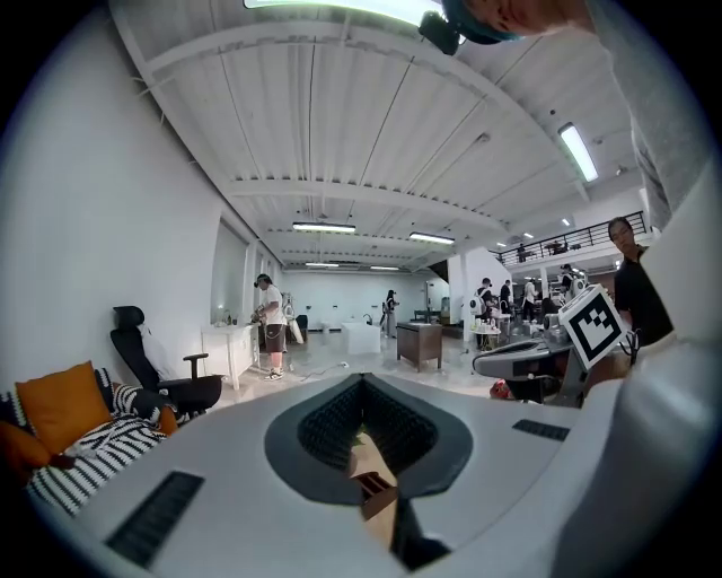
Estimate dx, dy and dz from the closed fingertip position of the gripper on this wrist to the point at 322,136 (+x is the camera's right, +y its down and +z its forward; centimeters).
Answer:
(-40.8, -175.4, 134.0)

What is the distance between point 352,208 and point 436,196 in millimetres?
1515

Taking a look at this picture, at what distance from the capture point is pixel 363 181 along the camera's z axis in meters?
2.27

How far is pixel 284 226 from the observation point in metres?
3.64

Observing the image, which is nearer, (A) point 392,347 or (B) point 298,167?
(B) point 298,167

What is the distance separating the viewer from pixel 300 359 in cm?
329.2

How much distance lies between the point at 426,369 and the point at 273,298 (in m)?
2.72

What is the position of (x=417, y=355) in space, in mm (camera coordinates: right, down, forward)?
(954, 1021, 2579)

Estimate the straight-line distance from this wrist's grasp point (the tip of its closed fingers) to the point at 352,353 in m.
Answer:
3.92

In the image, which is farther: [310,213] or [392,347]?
[392,347]

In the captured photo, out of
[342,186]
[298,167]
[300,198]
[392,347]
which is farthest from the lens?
[392,347]

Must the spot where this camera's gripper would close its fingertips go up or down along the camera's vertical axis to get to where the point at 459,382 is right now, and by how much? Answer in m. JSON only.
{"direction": "down", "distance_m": 1.222}

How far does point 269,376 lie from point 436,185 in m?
3.95

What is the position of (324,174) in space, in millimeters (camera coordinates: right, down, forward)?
(-485, -1656, 2095)

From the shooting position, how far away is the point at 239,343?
6.650 feet

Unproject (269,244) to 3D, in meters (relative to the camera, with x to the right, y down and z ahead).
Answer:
(-2.489, -1.322, 4.322)

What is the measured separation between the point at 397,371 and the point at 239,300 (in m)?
3.38

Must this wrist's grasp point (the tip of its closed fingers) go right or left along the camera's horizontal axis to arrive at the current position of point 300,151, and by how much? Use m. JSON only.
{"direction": "left", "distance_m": 0.706}

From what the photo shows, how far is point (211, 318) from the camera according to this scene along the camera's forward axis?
207.2 cm

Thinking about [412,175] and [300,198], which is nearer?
[412,175]

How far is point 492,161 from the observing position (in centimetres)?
157.1

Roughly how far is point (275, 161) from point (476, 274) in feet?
17.98

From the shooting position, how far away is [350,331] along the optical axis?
387.2 cm

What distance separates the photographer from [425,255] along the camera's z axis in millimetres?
5235

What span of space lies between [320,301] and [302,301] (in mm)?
568

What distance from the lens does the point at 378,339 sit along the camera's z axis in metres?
3.96

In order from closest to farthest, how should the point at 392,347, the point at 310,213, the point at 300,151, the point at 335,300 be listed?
the point at 300,151 → the point at 310,213 → the point at 392,347 → the point at 335,300
